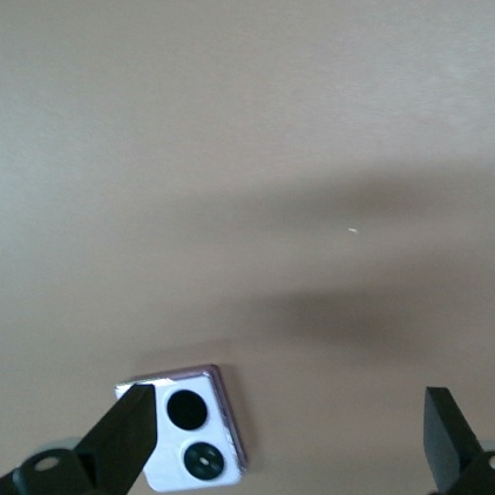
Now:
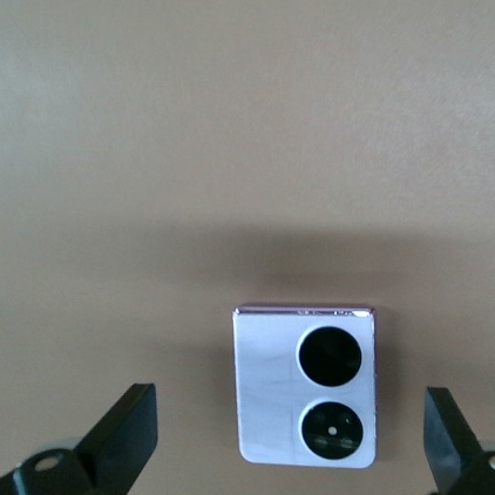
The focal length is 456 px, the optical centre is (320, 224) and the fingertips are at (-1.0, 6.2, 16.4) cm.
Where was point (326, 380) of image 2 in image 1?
[189, 427]
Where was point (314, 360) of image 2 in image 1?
[178, 414]
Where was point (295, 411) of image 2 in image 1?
[175, 451]
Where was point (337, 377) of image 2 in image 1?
[195, 423]
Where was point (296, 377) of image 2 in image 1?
[169, 428]
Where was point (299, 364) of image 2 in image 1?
[169, 419]
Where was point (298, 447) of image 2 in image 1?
[185, 476]
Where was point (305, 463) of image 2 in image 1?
[194, 487]
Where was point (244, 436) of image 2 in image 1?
[148, 475]
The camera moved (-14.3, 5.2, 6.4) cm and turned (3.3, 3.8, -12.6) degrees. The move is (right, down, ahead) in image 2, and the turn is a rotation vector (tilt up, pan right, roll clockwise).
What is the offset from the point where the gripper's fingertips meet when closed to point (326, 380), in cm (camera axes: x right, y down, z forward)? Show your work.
In image 1: (189, 427)
Lens distortion: small
With the camera's turn undone = (189, 427) rotated by (-3.3, -3.8, 12.6) degrees = (105, 426)
Parallax in x = 105 - 326 = -221 px
Pixels from centre = 105 - 320 = -215 px
Depth = (focal length * move right - pixels from centre * move ahead) / parallax = (456 * (-14.3) - (-215) * 6.4) / (-221) = (-6520.8 - (-1376)) / (-221) = -5144.8 / (-221) = 23.3 cm
Right of the camera = (x - centre x) * depth / focal length = (326 - 320) * 23.3 / 456 = 0.3 cm
Down from the camera = (y - centre y) * depth / focal length = (380 - 224) * 23.3 / 456 = 8.0 cm
From the fingertips = (right, down, depth) - fingertips = (0.3, 8.0, 23.3) - (-1.0, 6.2, 16.4) = (1.3, 1.8, 6.9) cm
Between the fingers? no
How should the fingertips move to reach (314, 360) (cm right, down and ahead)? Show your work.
In image 1: (178, 414)
Lens distortion: small
With the camera's turn undone = (178, 414) rotated by (-3.3, -3.8, 12.6) degrees = (97, 410)
Parallax in x = 97 - 314 = -217 px
Pixels from centre = 97 - 320 = -223 px
Depth = (focal length * move right - pixels from centre * move ahead) / parallax = (456 * (-14.3) - (-223) * 6.4) / (-217) = (-6520.8 - (-1427.2)) / (-217) = -5093.6 / (-217) = 23.5 cm
Right of the camera = (x - centre x) * depth / focal length = (314 - 320) * 23.5 / 456 = -0.3 cm
Down from the camera = (y - centre y) * depth / focal length = (360 - 224) * 23.5 / 456 = 7.0 cm
From the fingertips = (right, down, depth) - fingertips = (-0.3, 7.0, 23.5) - (-1.0, 6.2, 16.4) = (0.7, 0.8, 7.1) cm
Between the fingers? no
